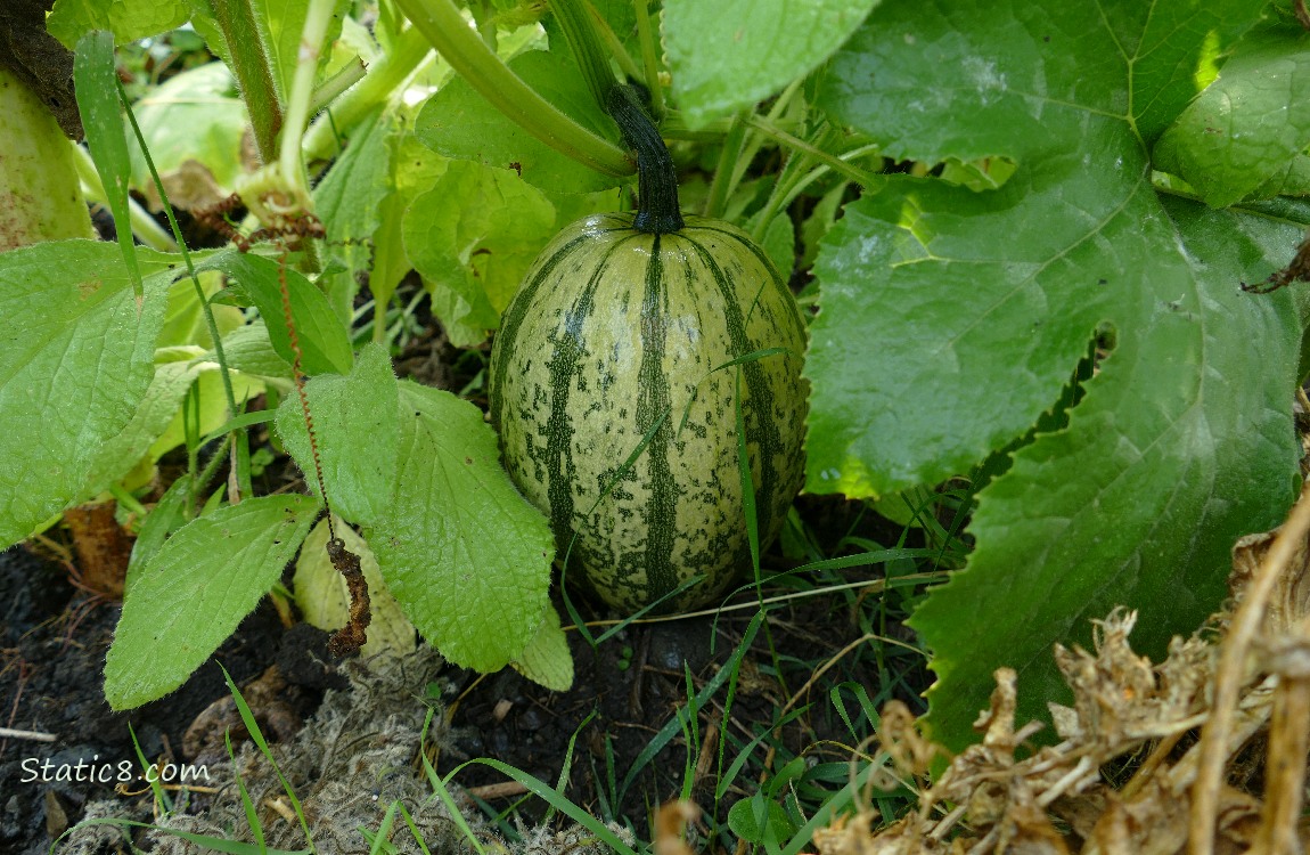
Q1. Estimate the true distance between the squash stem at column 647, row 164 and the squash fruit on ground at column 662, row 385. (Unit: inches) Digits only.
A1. 3.5

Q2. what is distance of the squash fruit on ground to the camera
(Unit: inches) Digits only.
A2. 21.4

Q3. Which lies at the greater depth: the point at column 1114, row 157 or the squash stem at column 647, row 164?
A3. squash stem at column 647, row 164

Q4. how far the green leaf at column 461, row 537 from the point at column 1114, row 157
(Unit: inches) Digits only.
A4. 10.6

